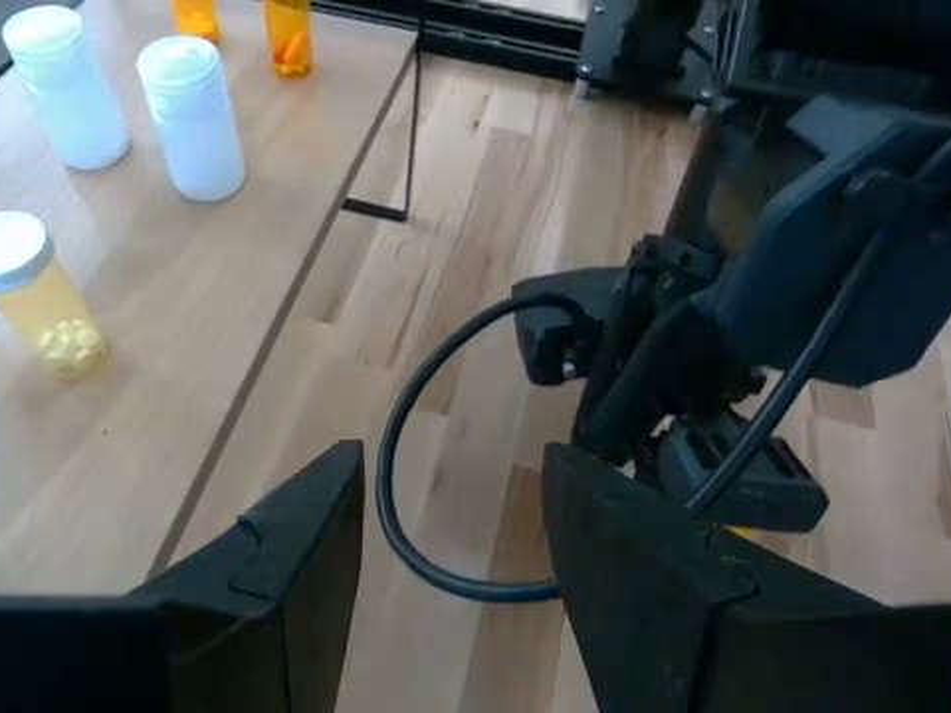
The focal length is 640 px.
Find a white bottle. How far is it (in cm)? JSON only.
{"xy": [56, 36], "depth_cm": 25.6}
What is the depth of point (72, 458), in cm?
22.1
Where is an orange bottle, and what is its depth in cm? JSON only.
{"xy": [294, 52], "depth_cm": 33.6}
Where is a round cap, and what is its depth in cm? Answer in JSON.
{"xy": [2, 248], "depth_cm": 19.1}
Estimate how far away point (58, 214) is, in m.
0.282
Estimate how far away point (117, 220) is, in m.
0.282
